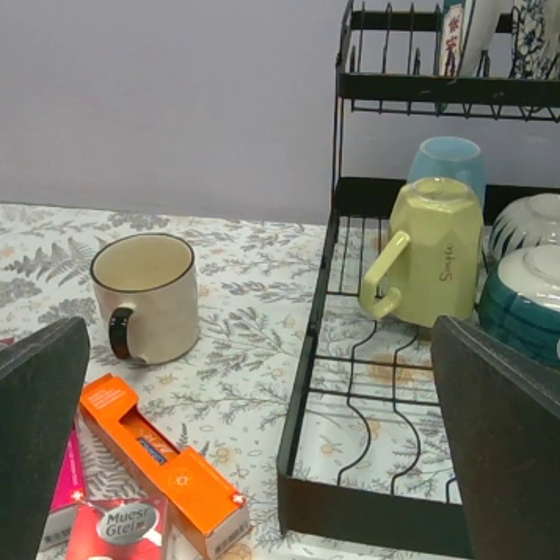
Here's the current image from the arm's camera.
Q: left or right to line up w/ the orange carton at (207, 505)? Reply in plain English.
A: The orange carton at (207, 505)? left.
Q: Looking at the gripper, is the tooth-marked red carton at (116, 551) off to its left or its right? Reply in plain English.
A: It's left for the tooth-marked red carton at (116, 551).
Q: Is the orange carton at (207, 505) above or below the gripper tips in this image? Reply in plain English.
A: In the image, the orange carton at (207, 505) is below the gripper tips.
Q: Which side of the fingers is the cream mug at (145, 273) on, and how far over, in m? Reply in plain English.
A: Just about 0.105 meters left.
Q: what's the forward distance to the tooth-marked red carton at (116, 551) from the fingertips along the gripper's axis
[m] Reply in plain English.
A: Still 0.015 meters.
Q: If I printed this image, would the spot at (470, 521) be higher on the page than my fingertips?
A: No.
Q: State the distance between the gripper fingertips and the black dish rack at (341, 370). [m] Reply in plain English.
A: I estimate 0.385 meters.
